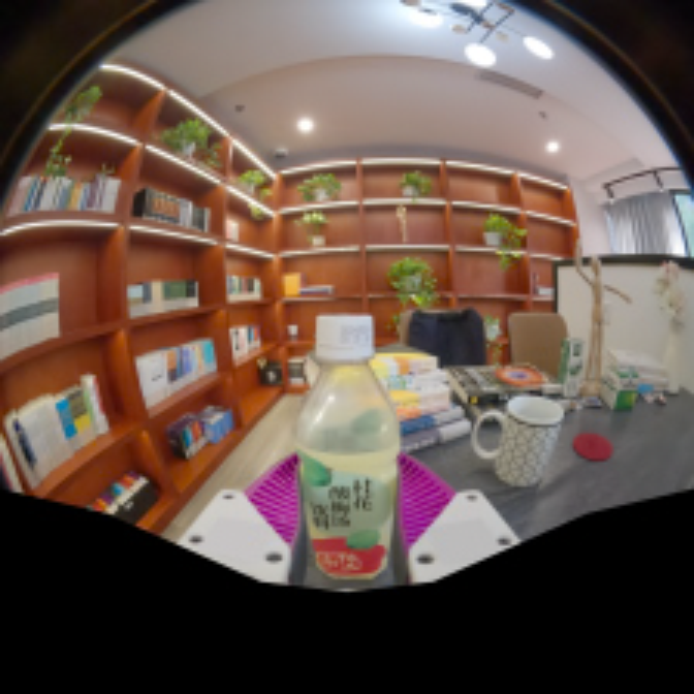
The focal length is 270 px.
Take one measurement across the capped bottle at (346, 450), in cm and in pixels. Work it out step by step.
Physical span ≈ 4.3 cm
Endpoints: (298, 450), (398, 450)
Span in the image = 398 - 298 = 100 px
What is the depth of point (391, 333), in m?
2.524
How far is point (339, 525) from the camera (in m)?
0.109
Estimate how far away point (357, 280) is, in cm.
253.3
